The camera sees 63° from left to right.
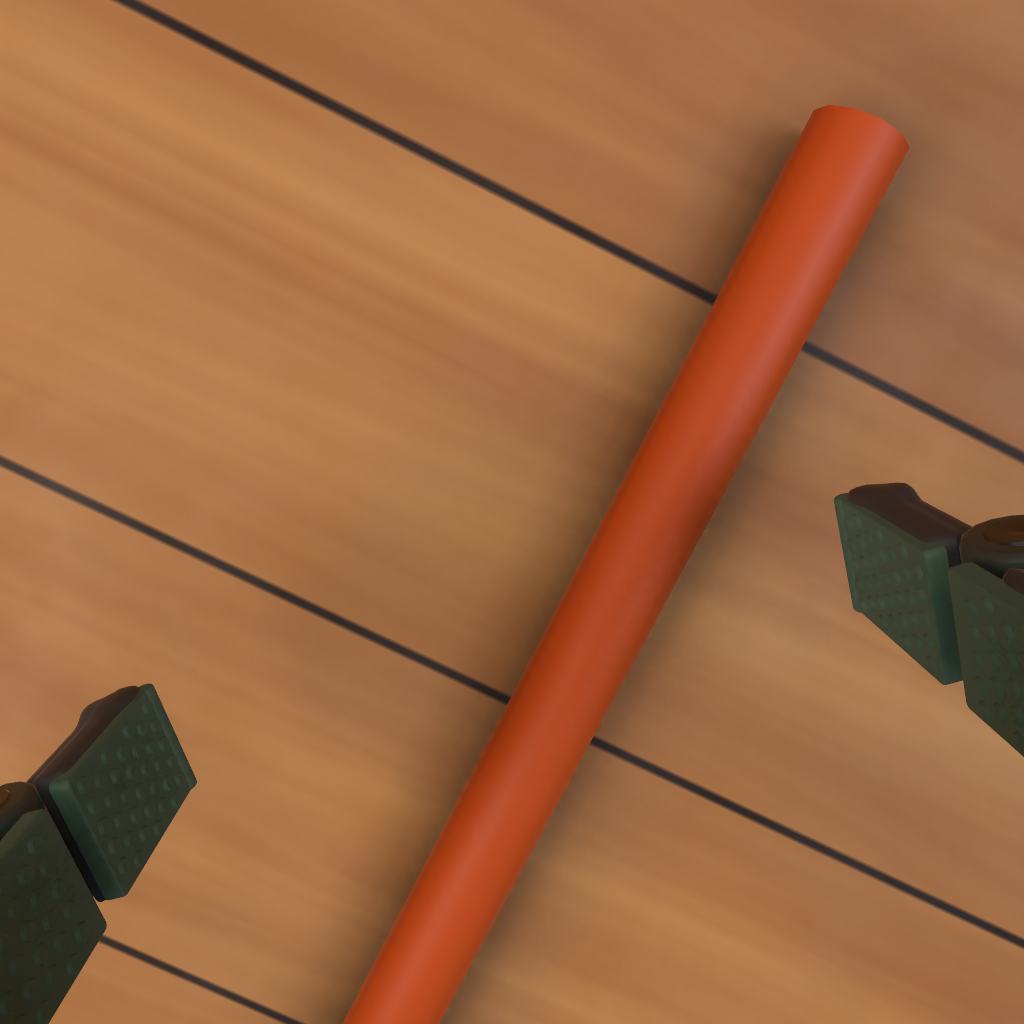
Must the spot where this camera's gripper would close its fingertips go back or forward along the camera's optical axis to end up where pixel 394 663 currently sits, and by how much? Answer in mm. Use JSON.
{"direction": "forward", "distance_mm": 44}

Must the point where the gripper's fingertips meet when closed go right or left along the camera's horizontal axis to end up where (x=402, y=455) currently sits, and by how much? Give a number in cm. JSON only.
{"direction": "left", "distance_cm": 2.4}

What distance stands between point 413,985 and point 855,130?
0.702ft

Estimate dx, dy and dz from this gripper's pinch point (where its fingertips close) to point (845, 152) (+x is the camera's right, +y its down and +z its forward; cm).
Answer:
(7.0, -9.9, 0.2)

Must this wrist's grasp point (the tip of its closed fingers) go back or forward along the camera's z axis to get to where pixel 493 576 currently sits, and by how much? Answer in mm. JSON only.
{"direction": "forward", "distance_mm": 40}

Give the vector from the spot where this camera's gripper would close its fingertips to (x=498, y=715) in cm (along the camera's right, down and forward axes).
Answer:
(-0.1, 2.5, 4.6)

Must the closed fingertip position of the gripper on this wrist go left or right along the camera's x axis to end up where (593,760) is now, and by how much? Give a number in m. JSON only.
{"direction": "right", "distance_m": 0.023}

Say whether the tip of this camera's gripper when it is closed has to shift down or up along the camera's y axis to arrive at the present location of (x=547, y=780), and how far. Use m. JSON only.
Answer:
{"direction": "down", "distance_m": 0.035}

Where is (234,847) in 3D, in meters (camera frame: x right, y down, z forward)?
(-0.073, 0.089, 0.222)

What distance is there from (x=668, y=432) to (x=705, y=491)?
0.015 m

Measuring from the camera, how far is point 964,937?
0.222 m

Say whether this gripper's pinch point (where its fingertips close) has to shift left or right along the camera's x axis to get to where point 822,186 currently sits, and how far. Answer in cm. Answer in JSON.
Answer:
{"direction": "right", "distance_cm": 6.6}

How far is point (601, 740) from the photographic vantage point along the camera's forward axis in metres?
0.215

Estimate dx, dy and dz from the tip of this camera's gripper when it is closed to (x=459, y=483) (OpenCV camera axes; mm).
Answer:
(-11, -33, 36)

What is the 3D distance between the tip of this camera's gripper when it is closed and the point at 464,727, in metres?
0.055

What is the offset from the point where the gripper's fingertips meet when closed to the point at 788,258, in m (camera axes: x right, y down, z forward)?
(0.059, -0.079, 0.005)

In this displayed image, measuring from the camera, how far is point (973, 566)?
0.394 ft

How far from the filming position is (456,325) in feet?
0.650

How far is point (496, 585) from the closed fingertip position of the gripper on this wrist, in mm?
41
